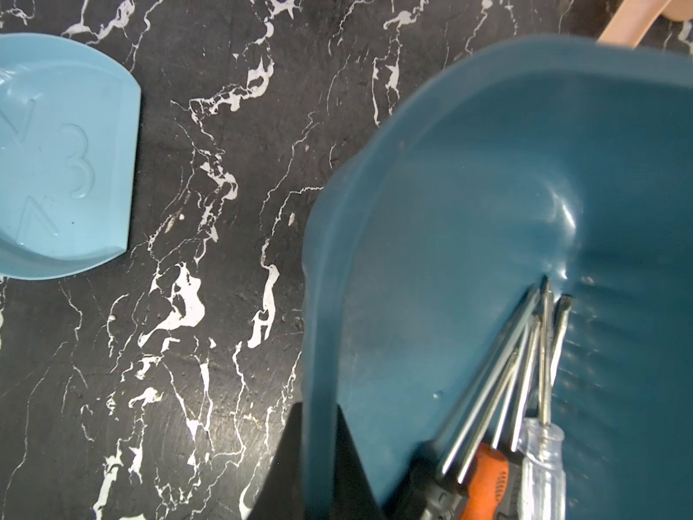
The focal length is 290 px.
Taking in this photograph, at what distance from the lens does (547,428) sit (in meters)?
0.174

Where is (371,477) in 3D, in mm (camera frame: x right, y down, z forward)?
(13, 111, 163)

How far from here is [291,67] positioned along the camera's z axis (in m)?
0.196

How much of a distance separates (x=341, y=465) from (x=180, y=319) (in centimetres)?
16.0

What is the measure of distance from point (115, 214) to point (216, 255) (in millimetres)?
72

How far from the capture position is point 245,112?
193 mm

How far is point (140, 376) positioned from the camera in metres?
0.182

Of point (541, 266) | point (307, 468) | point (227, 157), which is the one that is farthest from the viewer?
point (227, 157)

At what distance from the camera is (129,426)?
0.181m

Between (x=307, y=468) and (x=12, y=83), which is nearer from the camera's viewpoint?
(x=307, y=468)

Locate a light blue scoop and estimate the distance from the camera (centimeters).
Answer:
(24, 157), 17.8 centimeters

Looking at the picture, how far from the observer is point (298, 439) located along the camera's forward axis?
7.9 cm

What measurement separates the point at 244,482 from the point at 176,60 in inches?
10.65

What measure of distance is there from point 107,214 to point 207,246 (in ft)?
0.231

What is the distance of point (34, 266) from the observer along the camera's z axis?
6.76 inches

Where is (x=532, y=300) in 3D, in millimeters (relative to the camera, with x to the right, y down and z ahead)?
(102, 21, 172)

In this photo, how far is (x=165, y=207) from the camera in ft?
0.613
